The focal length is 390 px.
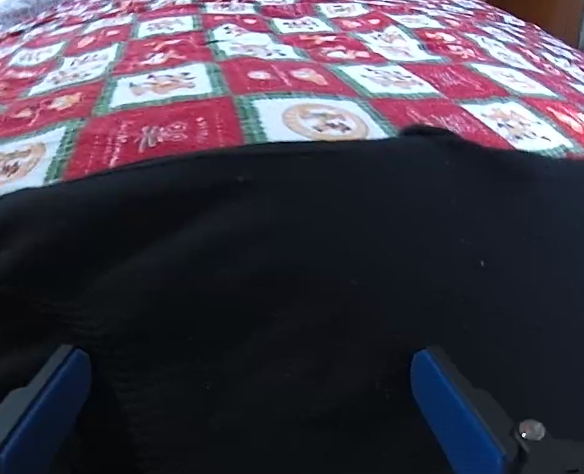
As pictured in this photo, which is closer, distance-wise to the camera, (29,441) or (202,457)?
(29,441)

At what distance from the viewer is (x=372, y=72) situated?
323 mm

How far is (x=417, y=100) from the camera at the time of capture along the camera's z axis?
0.274 metres

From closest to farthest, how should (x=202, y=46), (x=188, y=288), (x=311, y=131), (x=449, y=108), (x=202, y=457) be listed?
(x=202, y=457) < (x=188, y=288) < (x=311, y=131) < (x=449, y=108) < (x=202, y=46)

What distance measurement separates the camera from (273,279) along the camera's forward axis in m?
0.120

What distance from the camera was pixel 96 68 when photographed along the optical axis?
0.321 m

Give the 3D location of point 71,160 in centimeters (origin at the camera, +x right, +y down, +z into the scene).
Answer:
(-11.8, -4.2, 18.0)

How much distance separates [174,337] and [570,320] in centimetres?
14.7

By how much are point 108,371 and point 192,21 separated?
0.497 metres

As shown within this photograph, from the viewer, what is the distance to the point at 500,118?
265 millimetres

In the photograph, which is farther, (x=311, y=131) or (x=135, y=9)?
(x=135, y=9)

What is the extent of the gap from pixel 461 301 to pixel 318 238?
5.5 centimetres

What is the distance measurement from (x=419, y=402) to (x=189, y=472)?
6.6 cm

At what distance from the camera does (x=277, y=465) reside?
8.8cm

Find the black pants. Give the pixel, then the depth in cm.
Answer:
(292,288), 12.0 cm

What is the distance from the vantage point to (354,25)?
0.487 metres

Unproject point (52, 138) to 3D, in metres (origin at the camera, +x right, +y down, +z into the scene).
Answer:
(-0.147, -0.062, 0.199)

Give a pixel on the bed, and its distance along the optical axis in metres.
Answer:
(260, 75), 0.277 metres

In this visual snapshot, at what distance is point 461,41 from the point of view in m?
0.455
